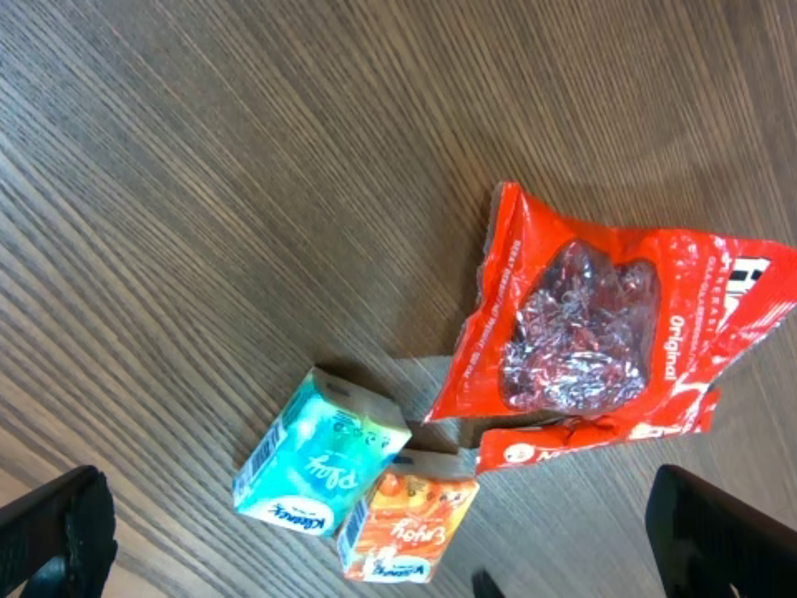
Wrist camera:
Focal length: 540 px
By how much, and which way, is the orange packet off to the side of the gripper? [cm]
right: 1.3 centimeters
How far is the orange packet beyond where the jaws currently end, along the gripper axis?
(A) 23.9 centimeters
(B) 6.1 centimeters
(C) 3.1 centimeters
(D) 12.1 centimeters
(D) 12.1 centimeters
